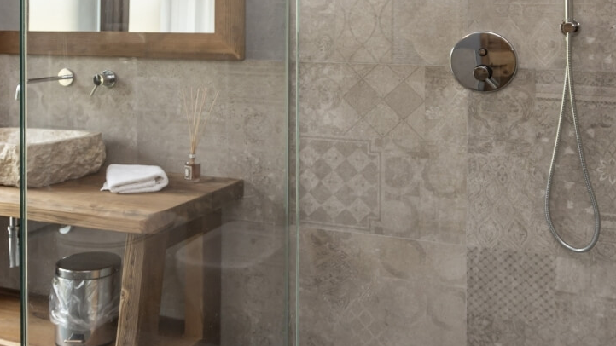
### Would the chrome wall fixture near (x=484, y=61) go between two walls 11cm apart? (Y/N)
N.

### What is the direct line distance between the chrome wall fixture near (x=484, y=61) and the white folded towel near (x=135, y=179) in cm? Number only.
120

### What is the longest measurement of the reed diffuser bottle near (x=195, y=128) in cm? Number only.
27

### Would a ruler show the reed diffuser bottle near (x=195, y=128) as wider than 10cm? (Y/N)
N.

